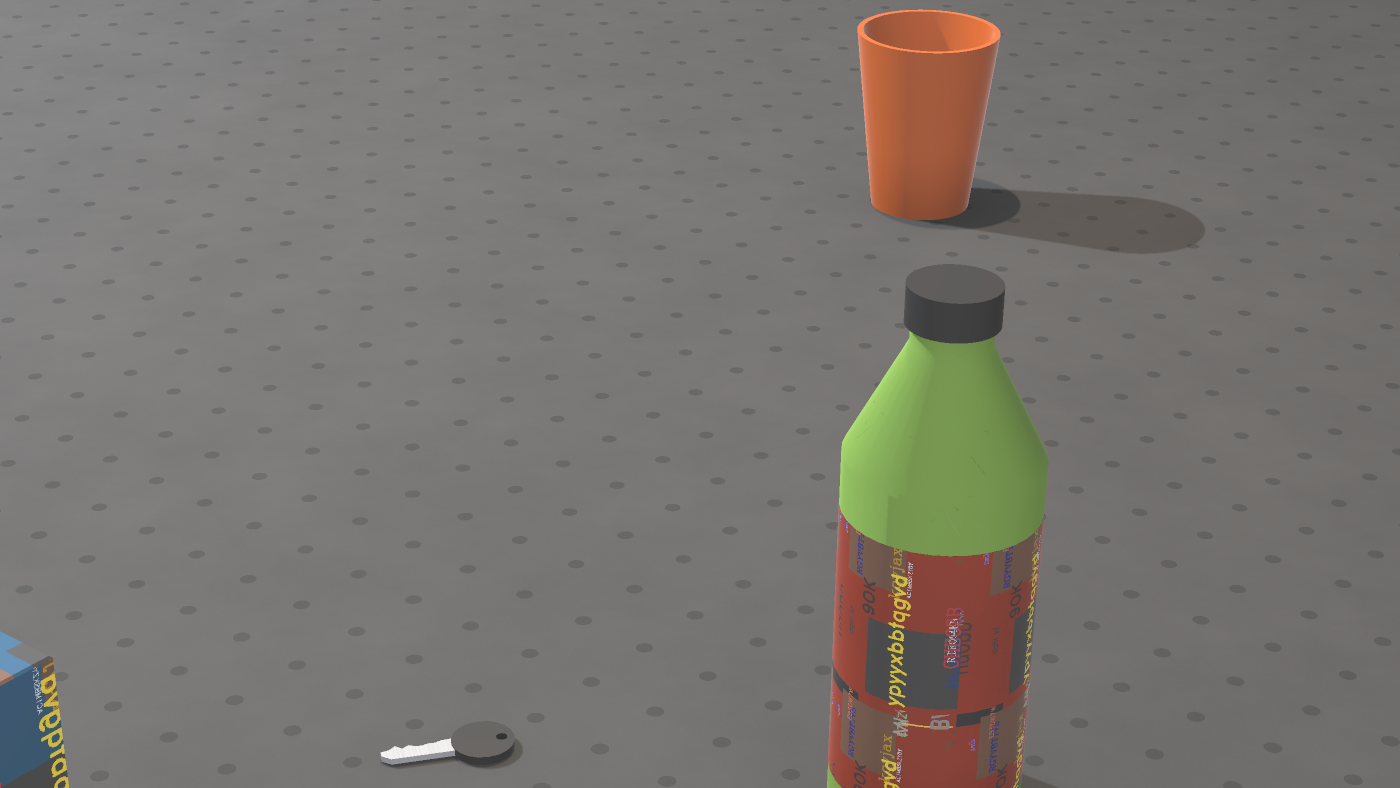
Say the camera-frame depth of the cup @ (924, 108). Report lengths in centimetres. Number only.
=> 123.8
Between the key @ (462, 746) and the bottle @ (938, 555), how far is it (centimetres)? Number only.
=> 19.6
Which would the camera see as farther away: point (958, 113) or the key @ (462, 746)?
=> point (958, 113)
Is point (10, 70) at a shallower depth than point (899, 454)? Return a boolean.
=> False
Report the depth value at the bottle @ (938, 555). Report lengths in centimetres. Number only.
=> 72.9
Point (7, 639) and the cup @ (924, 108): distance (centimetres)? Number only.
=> 64.6
